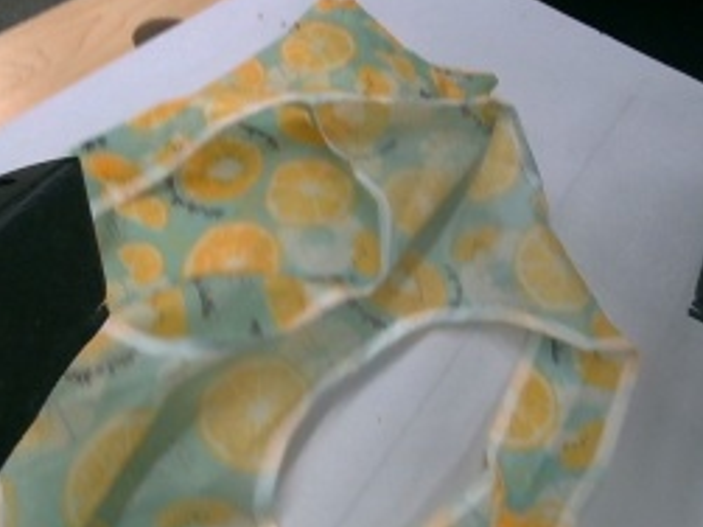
| nearer item, the spot at pixel (306, 374) vs the spot at pixel (189, 163) | The spot at pixel (306, 374) |
| 3D dist the spot at pixel (119, 295) to the spot at pixel (303, 343) | 96 millimetres |
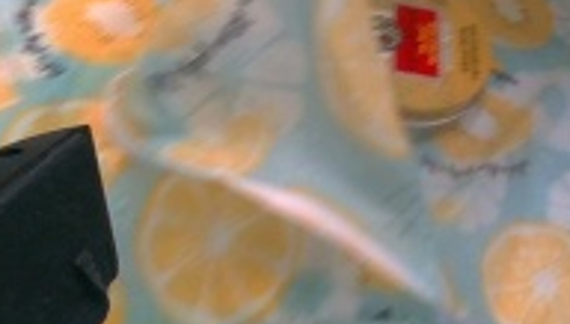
| nearer item, the spot at pixel (390, 19) vs the spot at pixel (10, 194) | The spot at pixel (10, 194) |
| 3D dist the spot at pixel (414, 49) to the spot at pixel (218, 295) | 129 millimetres |
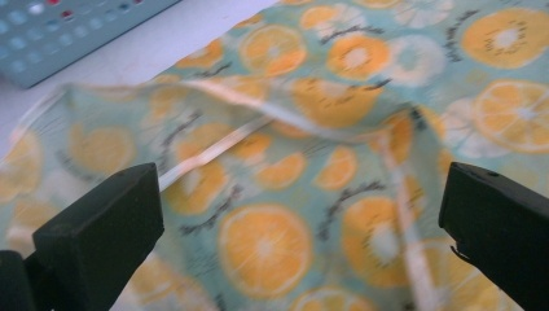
| nearer item, the spot at pixel (14, 179) vs the spot at pixel (427, 248) | The spot at pixel (427, 248) |
| 3D dist the spot at pixel (431, 122) to the spot at pixel (372, 201) | 69 millimetres |
